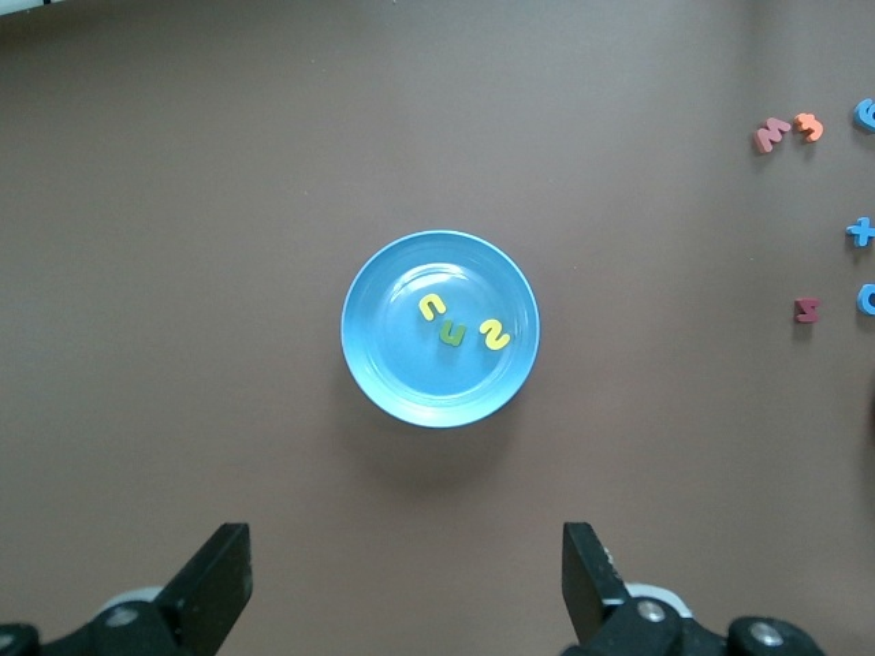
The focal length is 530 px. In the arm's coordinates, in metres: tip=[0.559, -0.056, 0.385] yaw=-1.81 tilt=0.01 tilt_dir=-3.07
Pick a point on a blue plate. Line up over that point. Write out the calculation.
Blue plate: at (435, 368)
Spot straight below the gripper: (430, 356)
Error right in the image ≈ 0.004 m
Error up in the image ≈ -0.012 m
Image right, in the arm's axes = (cos(yaw), sin(yaw)) = (cos(-1.81), sin(-1.81)) = (-0.237, -0.972)
Image up, in the arm's axes = (-sin(yaw), cos(yaw)) = (0.972, -0.237)
Move = error right · image right + error up · image up = 0.004 · (-0.237, -0.972) + (-0.012) · (0.972, -0.237) = (-0.013, -0.001) m
Target = tip + move = (0.559, -0.056) + (-0.013, -0.001) = (0.546, -0.057) m
Length of the move = √((-0.013)² + (-0.001)²) = 0.013 m
Already lined up (within 0.02 m)? 0.013 < 0.02, so yes
